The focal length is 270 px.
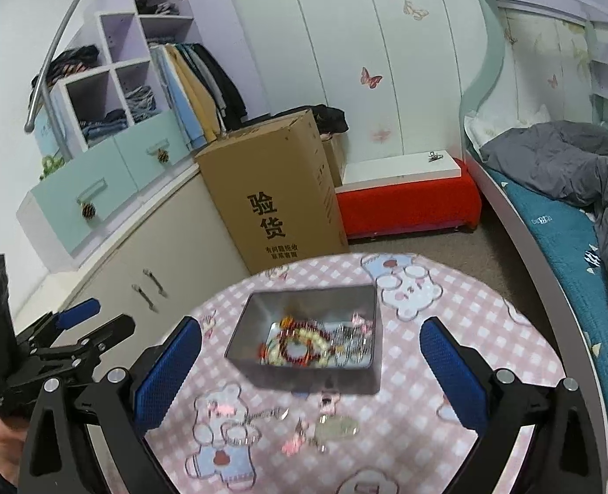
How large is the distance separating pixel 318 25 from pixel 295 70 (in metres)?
0.306

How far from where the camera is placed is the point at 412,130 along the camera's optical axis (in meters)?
1.370

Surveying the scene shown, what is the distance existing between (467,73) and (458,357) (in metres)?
1.635

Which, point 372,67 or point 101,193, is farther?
point 372,67

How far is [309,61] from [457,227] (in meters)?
1.267

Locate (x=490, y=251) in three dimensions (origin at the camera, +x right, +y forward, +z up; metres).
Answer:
(0.966, 1.169, -0.027)

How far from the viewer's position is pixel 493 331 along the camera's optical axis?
0.233 metres

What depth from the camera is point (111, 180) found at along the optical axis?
0.731 m

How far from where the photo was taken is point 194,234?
3.280 ft

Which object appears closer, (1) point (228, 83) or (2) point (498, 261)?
(2) point (498, 261)

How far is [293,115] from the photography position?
3.412 ft

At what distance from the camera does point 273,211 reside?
1071 millimetres

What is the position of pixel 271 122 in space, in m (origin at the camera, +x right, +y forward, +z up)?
(-0.137, 1.036, 0.515)

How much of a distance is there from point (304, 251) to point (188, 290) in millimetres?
514

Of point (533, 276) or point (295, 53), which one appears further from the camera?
point (295, 53)

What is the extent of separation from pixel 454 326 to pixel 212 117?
1248 mm

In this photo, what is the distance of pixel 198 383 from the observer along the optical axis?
299 mm

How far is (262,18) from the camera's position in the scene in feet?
3.615

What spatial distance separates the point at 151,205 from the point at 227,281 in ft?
1.617

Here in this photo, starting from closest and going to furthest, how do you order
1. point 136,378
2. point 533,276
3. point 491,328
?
point 136,378
point 491,328
point 533,276

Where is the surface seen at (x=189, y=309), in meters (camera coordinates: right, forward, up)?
(-0.428, 0.932, -0.236)

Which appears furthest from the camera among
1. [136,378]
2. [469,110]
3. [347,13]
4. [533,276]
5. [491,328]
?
[469,110]

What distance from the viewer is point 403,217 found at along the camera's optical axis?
134.5cm
